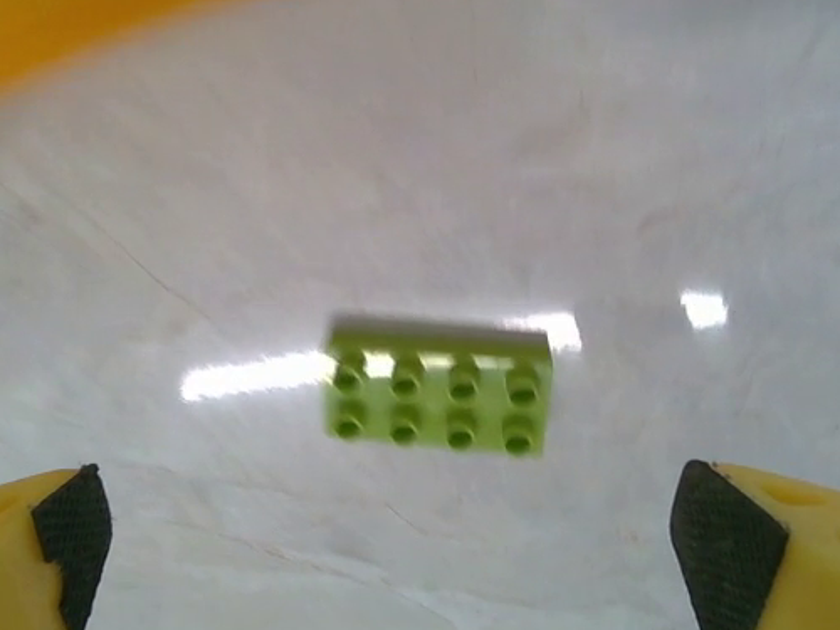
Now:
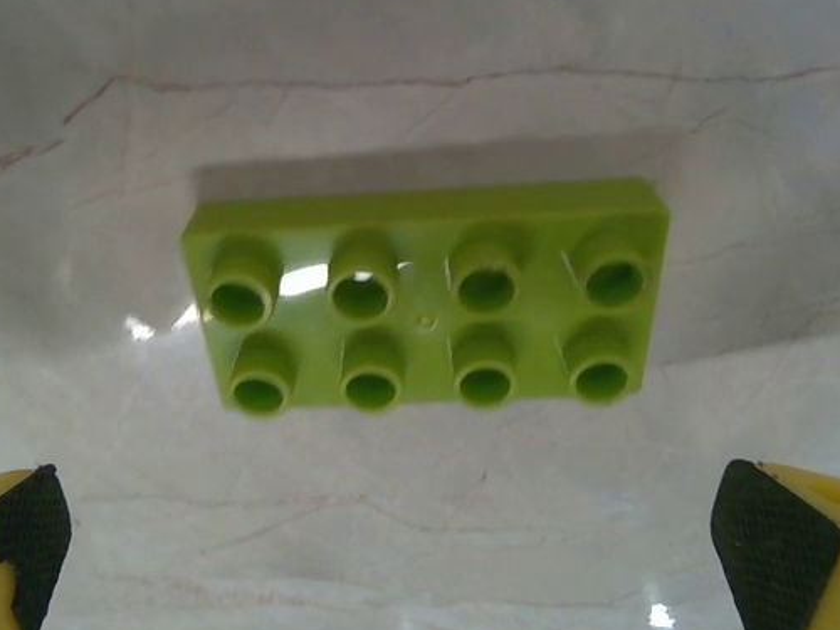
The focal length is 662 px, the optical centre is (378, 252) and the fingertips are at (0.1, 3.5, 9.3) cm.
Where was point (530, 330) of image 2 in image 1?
[484, 414]
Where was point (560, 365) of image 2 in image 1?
[499, 435]
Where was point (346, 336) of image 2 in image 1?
[394, 406]
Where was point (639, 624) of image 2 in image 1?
[553, 623]
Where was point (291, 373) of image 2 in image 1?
[365, 421]
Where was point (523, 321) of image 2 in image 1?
[480, 409]
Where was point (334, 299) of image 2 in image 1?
[391, 386]
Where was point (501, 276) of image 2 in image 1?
[470, 385]
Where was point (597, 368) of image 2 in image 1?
[515, 438]
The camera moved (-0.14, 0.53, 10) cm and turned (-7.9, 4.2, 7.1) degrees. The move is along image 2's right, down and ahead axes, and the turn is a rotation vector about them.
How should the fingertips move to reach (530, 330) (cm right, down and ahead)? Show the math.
Match in image 1: (484, 414)
Lens distortion: small
Without the rotation = (484, 414) rotated by (7.9, -4.2, -7.1) degrees = (446, 308)
Disparity in x = 446 - 530 = -84 px
Pixels from centre = 446 - 378 = 68 px
Depth = (focal length * move right - pixels from centre * move ahead) / disparity = (662 * (-0.14) - 68 * 10) / (-84) = (-92.68 - 680) / (-84) = -772.68 / (-84) = 9.2 cm
Right of the camera = (x - centre x) * depth / focal length = (530 - 378) * 9.2 / 662 = 2.1 cm
Down from the camera = (y - centre y) * depth / focal length = (330 - 252) * 9.2 / 662 = 1.1 cm
From the fingertips = (right, down, depth) - fingertips = (2.1, 1.1, 9.2) - (0.1, 3.5, 9.3) = (2.0, -2.4, -0.1) cm
Would the fingertips close on that exact spot? no
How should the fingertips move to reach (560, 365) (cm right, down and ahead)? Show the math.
Match in image 1: (499, 435)
Lens distortion: small
Without the rotation = (499, 435) rotated by (7.9, -4.2, -7.1) degrees = (462, 326)
Disparity in x = 462 - 560 = -98 px
Pixels from centre = 462 - 378 = 84 px
Depth = (focal length * move right - pixels from centre * move ahead) / disparity = (662 * (-0.14) - 84 * 10) / (-98) = (-92.68 - 840) / (-98) = -932.68 / (-98) = 9.5 cm
Right of the camera = (x - centre x) * depth / focal length = (560 - 378) * 9.5 / 662 = 2.6 cm
Down from the camera = (y - centre y) * depth / focal length = (365 - 252) * 9.5 / 662 = 1.6 cm
From the fingertips = (right, down, depth) - fingertips = (2.6, 1.6, 9.5) - (0.1, 3.5, 9.3) = (2.5, -1.9, 0.2) cm
Would the fingertips close on that exact spot? maybe
